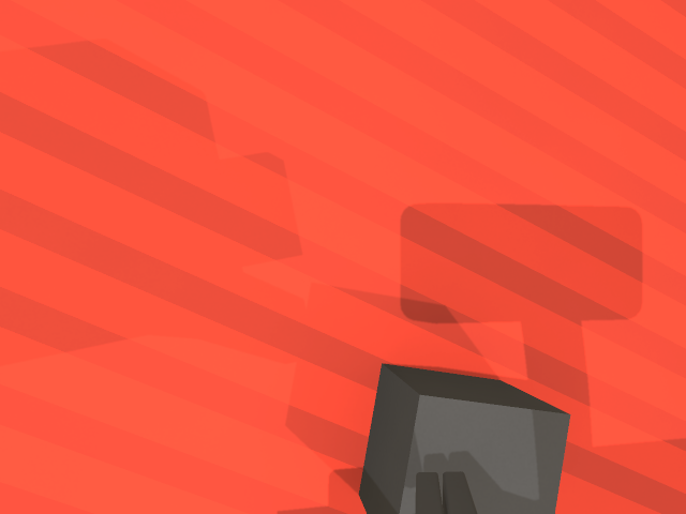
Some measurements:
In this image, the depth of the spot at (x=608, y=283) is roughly 0.175 metres.
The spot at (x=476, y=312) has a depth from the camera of 0.168 metres.
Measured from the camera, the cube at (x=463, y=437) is 0.125 metres away.
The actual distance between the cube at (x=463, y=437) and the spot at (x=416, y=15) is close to 0.123 metres.
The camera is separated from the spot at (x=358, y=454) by 0.162 metres.
